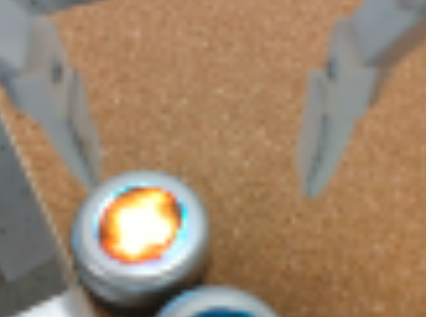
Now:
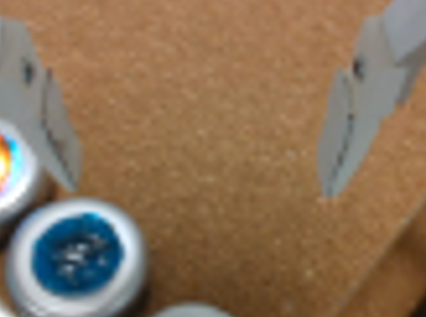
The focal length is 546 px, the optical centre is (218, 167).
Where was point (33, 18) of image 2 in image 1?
[229, 89]
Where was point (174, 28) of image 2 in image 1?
[369, 130]
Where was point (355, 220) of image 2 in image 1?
out of view
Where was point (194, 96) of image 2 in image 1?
[378, 207]
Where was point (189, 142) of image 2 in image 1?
[362, 258]
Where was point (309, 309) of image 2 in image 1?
out of view
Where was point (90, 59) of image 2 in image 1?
[275, 141]
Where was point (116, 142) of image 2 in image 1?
[282, 235]
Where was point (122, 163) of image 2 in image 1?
[282, 260]
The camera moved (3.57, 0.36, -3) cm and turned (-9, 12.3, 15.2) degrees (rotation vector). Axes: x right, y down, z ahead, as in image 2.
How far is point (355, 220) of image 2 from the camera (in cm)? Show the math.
In image 1: out of view, so can't triangulate
Estimated depth: about 33.5 cm
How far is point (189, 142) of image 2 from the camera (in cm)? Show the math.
In image 1: (362, 258)
Lens distortion: small
Without the rotation = (362, 258) rotated by (9, -12.3, -15.2) degrees = (249, 147)
Shift in x = 249 - 189 = 60 px
Pixels from centre = 249 - 218 = 31 px
Depth = (focal length * move right - pixels from centre * move ahead) / shift = (546 * 3.57 - 31 * (-3)) / 60 = (1949.22 - (-93)) / 60 = 2042.22 / 60 = 34.0 cm
